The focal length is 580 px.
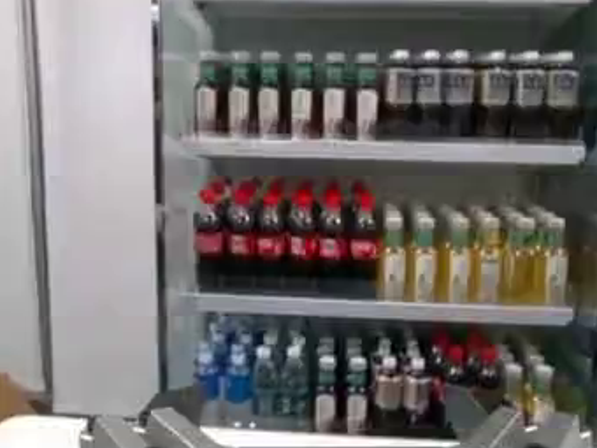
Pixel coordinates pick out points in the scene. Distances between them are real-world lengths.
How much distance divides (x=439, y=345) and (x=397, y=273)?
0.233 m

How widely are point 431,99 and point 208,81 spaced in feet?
1.651

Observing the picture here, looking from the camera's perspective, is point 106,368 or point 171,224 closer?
point 171,224

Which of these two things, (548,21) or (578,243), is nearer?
(578,243)

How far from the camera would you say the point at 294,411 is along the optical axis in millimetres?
1362

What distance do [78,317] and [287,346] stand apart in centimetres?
97.2

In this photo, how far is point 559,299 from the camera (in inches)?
51.11

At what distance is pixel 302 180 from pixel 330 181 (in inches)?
3.05

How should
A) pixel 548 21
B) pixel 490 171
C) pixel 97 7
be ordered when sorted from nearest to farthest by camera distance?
pixel 548 21 → pixel 490 171 → pixel 97 7

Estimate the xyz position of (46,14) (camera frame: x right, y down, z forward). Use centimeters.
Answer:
(-82.1, -67.8, 190.5)

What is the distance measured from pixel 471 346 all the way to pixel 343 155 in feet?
1.784

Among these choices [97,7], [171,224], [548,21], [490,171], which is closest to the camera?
[171,224]

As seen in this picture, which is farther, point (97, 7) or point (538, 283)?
point (97, 7)

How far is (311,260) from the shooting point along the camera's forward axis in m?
1.325

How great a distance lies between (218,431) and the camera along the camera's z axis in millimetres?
585

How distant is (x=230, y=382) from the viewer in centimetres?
134.4

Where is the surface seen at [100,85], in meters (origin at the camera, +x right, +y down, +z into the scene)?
(-0.651, -0.454, 1.922)

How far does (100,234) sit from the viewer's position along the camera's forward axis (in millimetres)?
1981

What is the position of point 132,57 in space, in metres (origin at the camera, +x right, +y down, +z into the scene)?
(-0.541, -0.540, 1.906)

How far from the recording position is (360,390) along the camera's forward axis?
4.415ft

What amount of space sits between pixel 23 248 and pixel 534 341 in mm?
1653

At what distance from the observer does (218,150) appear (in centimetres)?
132.1

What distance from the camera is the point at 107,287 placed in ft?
6.572
